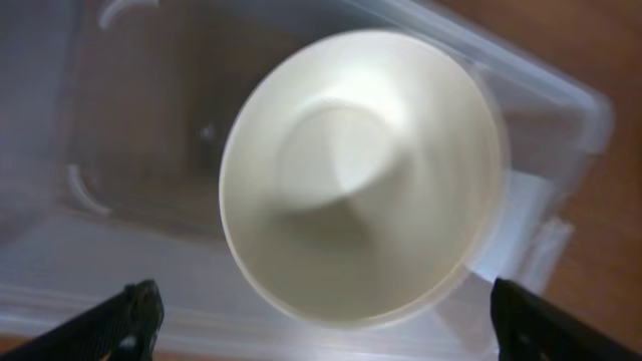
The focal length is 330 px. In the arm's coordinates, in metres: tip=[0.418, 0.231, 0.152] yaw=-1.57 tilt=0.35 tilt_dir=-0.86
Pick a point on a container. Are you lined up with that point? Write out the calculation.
Container: at (125, 90)
Spot straight below the gripper: (267, 193)
Offset right in the image ≈ -0.088 m
Offset up in the image ≈ 0.067 m
Image right, in the arm's axes = (cos(yaw), sin(yaw)) = (cos(-1.57), sin(-1.57)) = (0.001, -1.000)
Image up, in the arm's axes = (-sin(yaw), cos(yaw)) = (1.000, 0.001)
Move = offset right · image right + offset up · image up = -0.088 · (0.001, -1.000) + 0.067 · (1.000, 0.001) = (0.067, 0.088) m
Target = tip + move = (0.418, 0.231) + (0.067, 0.088) = (0.485, 0.319) m
Distance to move = √(0.067² + 0.088²) = 0.111 m
Lined up (within 0.02 m)? 0.111 ≥ 0.02, so no
